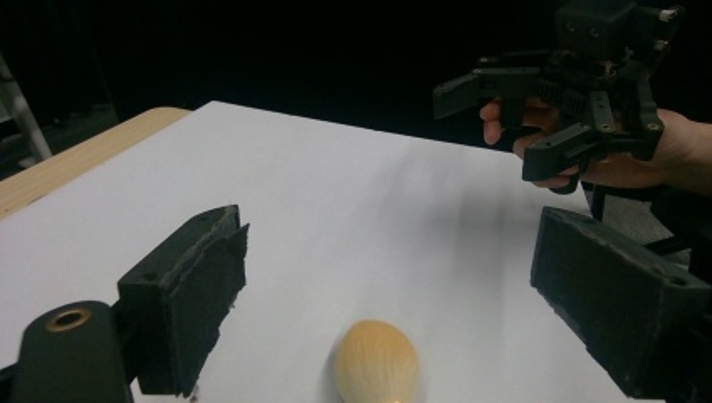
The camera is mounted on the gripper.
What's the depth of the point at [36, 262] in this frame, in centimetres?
27.4 centimetres
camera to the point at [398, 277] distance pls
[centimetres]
28.8 centimetres
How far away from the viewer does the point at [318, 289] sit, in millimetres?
273 millimetres
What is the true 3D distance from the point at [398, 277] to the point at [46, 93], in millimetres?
2275 millimetres
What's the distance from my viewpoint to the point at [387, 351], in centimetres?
19.7 centimetres
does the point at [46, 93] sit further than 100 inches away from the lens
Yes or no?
no
